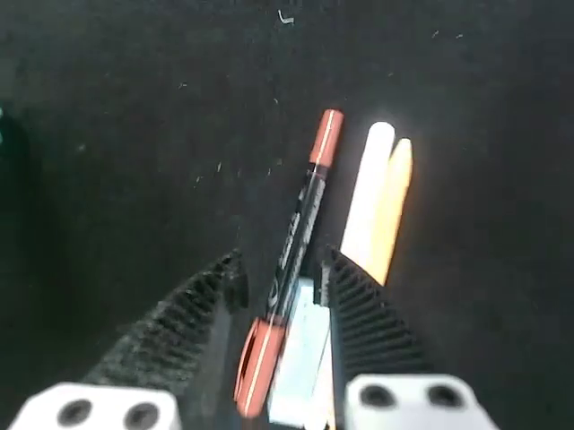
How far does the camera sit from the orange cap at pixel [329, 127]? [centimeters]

18.2

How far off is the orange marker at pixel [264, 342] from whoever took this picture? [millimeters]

177

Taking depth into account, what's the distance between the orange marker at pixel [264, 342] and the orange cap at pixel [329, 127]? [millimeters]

100

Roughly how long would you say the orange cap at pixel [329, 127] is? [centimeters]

2.6

